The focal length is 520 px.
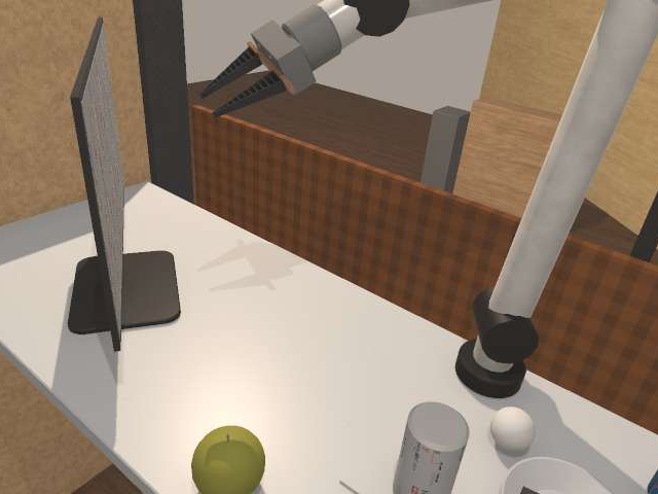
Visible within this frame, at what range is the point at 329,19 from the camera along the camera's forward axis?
0.594m

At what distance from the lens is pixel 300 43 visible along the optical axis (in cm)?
59.1

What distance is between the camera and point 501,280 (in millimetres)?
702

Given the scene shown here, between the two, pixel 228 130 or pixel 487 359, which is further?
pixel 228 130

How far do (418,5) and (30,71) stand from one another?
0.790 metres

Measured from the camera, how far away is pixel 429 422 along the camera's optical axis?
549 millimetres

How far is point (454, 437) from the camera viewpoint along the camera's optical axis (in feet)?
1.754

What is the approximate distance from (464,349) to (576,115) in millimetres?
378

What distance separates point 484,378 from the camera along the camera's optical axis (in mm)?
740

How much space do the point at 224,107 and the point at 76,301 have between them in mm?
467

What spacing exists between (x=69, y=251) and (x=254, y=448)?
0.634m

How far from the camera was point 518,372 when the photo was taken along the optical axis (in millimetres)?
755

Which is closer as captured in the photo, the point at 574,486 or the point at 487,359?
the point at 574,486

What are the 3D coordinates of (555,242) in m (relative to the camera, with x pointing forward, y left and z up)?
(0.640, -0.282, 0.006)

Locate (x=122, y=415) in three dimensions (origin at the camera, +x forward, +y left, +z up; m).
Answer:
(0.678, 0.268, -0.219)

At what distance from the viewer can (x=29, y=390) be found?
125.8 centimetres

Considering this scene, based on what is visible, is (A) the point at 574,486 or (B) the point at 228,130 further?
(B) the point at 228,130

